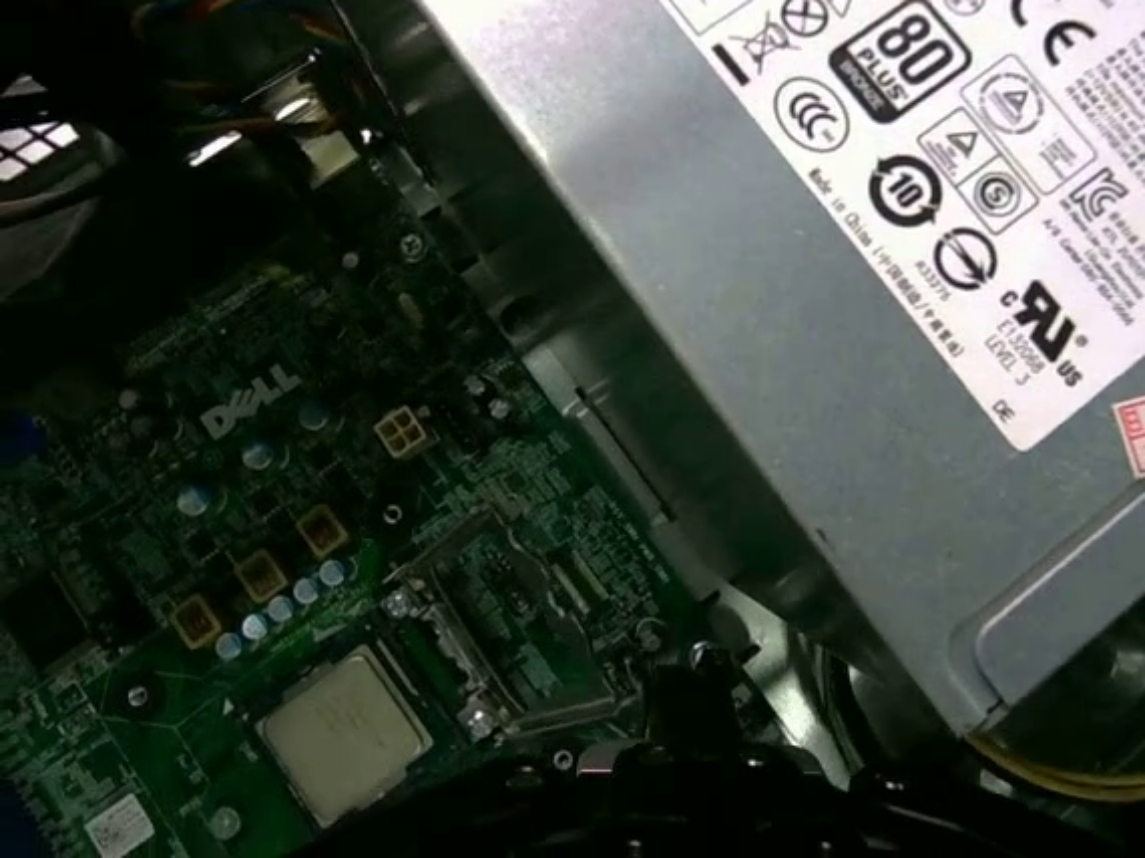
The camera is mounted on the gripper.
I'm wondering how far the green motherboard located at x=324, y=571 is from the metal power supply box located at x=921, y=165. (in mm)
Around 172 mm, point to point.

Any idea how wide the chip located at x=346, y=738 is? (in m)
It measures about 0.033 m.

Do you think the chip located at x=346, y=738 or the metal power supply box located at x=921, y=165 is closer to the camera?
The metal power supply box, by the look of it.

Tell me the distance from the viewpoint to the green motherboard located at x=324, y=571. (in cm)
19.4 cm, roughly.

